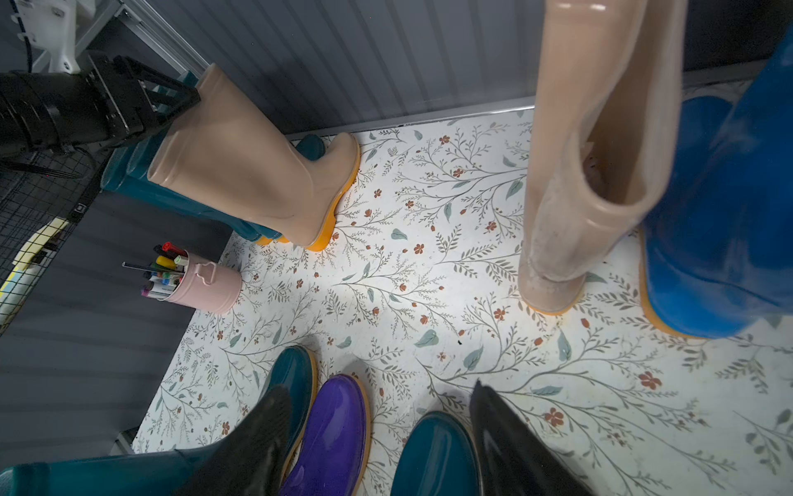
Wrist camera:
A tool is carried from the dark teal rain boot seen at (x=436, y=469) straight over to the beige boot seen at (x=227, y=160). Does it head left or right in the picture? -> Left.
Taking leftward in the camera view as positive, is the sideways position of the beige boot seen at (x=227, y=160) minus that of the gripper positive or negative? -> Positive.
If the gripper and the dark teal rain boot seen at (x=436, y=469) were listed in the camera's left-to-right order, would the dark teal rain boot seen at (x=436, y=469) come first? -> No.
